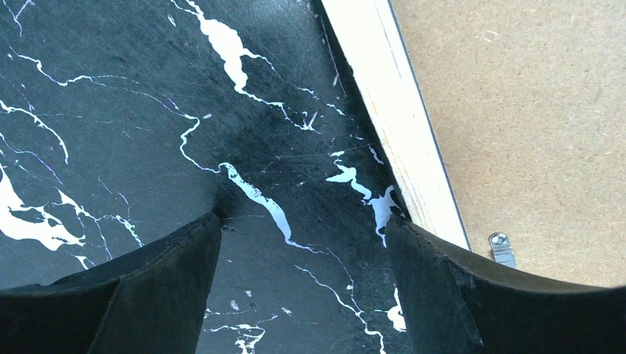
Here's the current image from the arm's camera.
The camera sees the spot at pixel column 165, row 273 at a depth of 3.6in.
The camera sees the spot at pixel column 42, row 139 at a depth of 5.2in.
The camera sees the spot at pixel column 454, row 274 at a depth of 3.2in.
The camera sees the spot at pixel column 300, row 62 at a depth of 4.8in.
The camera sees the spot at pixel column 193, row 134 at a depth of 5.2in.
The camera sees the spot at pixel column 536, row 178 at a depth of 5.6in.
